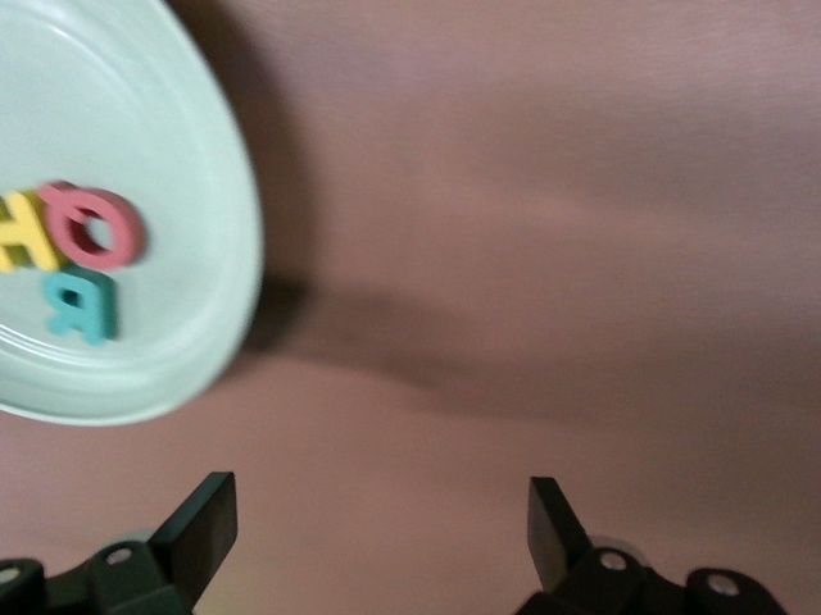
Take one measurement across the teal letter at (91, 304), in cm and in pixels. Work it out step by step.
Physical size: about 2.5 cm
Edges: (53, 307), (114, 303)
Size in pixels = sqrt((114 - 53)^2 + (307 - 303)^2) = 61 px
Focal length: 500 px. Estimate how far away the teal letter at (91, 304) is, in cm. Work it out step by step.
Depth = focal length * physical size / size in pixels = 500 * 2.5 / 61 = 20.5 cm
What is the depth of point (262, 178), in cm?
18.7
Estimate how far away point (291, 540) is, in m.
0.285
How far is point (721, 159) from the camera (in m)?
0.170
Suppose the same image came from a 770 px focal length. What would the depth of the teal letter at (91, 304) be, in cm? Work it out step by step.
Depth = focal length * physical size / size in pixels = 770 * 2.5 / 61 = 31.6 cm
